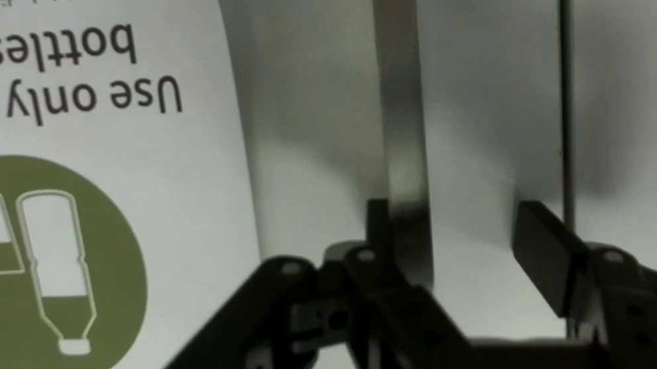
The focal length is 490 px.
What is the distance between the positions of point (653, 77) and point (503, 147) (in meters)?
0.054

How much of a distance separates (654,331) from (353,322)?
0.210 ft

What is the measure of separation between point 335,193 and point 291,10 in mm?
65

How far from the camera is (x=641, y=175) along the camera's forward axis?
0.162 meters

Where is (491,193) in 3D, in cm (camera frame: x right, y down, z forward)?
(5.8, 0.3, 17.1)

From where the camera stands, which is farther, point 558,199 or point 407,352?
point 558,199

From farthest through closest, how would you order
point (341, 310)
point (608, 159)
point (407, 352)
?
point (608, 159), point (341, 310), point (407, 352)

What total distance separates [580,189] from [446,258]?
0.175 feet

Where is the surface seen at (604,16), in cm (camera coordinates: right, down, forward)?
(9.1, -5.6, 15.5)

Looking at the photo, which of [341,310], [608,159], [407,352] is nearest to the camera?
[407,352]

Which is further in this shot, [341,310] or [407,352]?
[341,310]

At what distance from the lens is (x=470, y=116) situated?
0.167 meters

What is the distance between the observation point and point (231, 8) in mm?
169

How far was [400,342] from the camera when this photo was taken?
0.087 m

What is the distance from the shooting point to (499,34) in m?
0.161

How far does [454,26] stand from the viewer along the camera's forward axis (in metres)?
0.163

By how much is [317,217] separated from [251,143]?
3.5 centimetres

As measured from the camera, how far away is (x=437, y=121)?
0.169 m

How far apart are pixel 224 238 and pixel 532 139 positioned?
0.116m

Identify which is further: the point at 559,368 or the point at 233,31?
the point at 233,31

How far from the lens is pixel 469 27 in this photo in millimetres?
162

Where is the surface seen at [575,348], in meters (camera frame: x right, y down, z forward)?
(0.048, 0.032, 0.092)

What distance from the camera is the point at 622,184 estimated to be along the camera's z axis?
0.163 meters
